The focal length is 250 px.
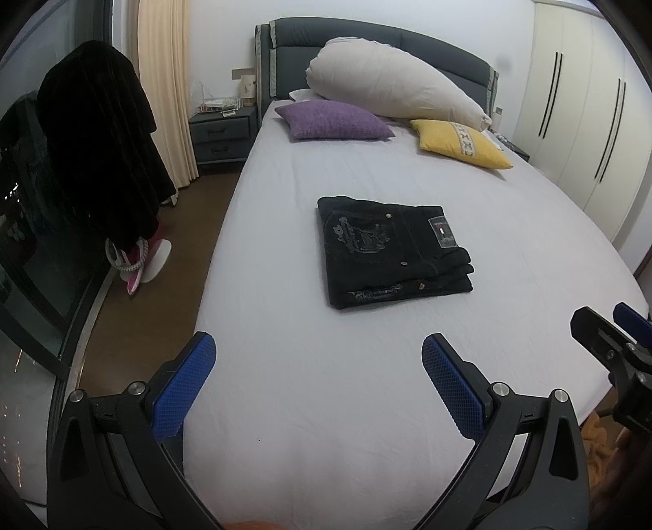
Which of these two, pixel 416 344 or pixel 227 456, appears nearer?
pixel 227 456

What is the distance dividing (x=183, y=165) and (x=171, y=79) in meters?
0.675

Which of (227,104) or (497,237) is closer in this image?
(497,237)

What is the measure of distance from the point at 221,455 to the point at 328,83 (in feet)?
4.744

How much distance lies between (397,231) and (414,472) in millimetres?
284

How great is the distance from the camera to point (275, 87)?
1.509m

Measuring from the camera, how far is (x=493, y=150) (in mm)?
826

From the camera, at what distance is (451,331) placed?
25.8 centimetres

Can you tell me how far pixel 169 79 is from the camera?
3.624 feet

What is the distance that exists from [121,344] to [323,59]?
170.1cm

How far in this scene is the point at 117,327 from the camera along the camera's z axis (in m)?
0.879

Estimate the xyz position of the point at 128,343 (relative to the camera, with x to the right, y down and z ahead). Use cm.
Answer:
(-85.2, 33.8, 83.2)

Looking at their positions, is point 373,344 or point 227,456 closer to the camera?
point 227,456

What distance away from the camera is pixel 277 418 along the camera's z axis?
0.170 meters

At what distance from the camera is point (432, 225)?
35.3 cm

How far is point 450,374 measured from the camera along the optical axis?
8.3cm

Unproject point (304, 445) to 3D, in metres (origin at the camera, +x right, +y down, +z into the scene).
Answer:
(-0.013, 0.134, 0.155)
